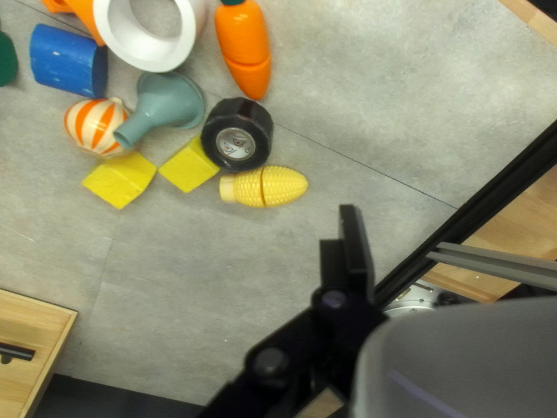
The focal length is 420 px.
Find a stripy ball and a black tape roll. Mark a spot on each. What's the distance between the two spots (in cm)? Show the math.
Stripy ball: at (94, 116), depth ≈ 30.9 cm
Black tape roll: at (238, 127), depth ≈ 32.2 cm
Gap across the image ≈ 10.5 cm
Depth gap = 32.2 - 30.9 = 1.3 cm
Straight-line distance = √(gap across the image² + depth gap²) = √(10.5² + 1.3²) = 10.6 cm
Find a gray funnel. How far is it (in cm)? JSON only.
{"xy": [171, 106], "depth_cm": 32.3}
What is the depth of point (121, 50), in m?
0.274
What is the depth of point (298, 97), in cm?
33.8
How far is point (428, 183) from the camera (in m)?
0.396
